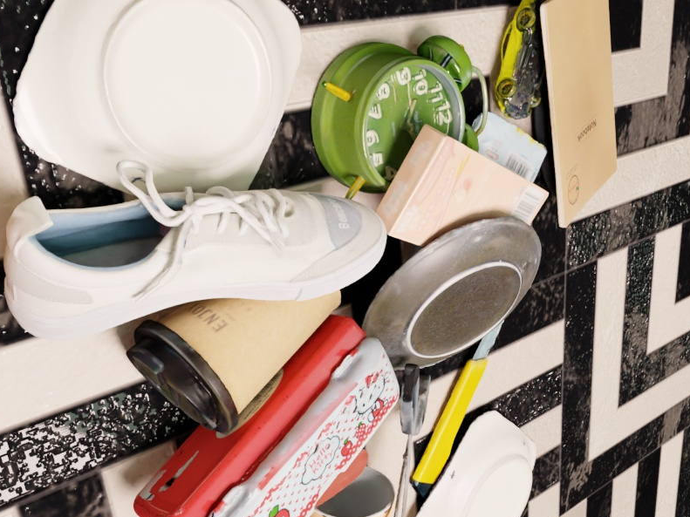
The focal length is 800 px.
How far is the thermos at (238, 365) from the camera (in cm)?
56.1
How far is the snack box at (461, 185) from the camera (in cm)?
64.0
